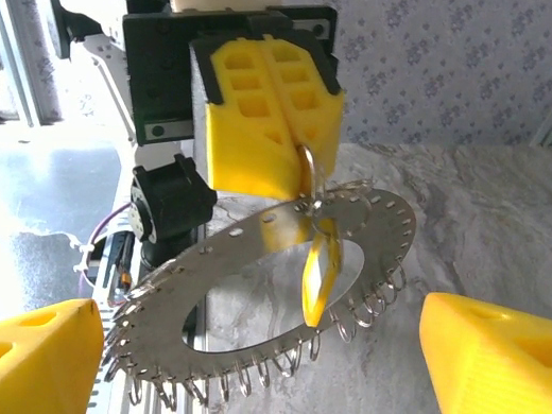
<question>Relative to the gripper, how far over to the left or right is the tiny yellow key near <325, 257>?</question>
<answer>Right 0.021 m.</answer>
<question>What's the approach distance from the fingertips to the tiny yellow key near <325, 257>?</question>
<answer>0.038 m.</answer>
